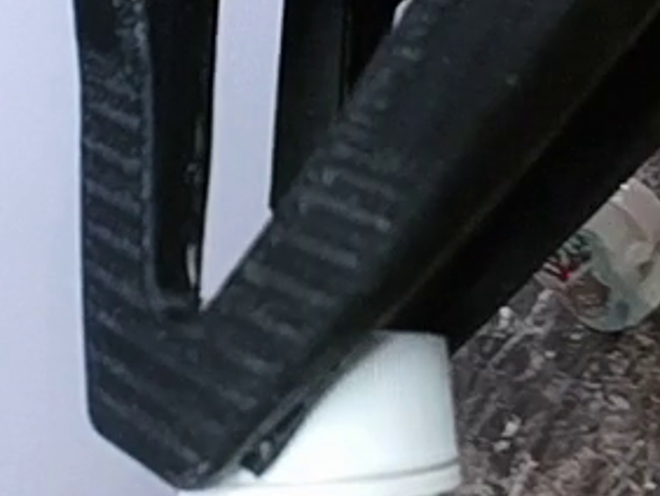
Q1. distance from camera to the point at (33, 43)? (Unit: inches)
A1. 21.5 inches

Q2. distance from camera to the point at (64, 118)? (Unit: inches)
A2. 22.1 inches

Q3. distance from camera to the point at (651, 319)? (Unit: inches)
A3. 18.6 inches

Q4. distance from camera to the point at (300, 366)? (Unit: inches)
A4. 2.3 inches

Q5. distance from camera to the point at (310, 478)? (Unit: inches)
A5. 2.7 inches

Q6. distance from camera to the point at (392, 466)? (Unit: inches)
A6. 2.7 inches

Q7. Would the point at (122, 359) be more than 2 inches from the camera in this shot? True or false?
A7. true

